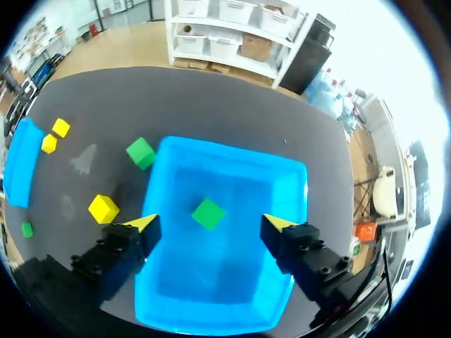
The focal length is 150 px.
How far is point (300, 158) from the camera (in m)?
0.24
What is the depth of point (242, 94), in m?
0.27
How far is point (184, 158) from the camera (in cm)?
17.3
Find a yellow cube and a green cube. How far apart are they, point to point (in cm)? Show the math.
Yellow cube: pixel (103, 210), depth: about 15.0 cm
Green cube: pixel (208, 214), depth: about 16.4 cm
Offset in the image plane: about 14.2 cm
Depth offset = 16.4 - 15.0 = 1.4 cm
Total distance = sqrt(offset in the image plane^2 + depth offset^2) = sqrt(14.2^2 + 1.4^2) = 14.3 cm
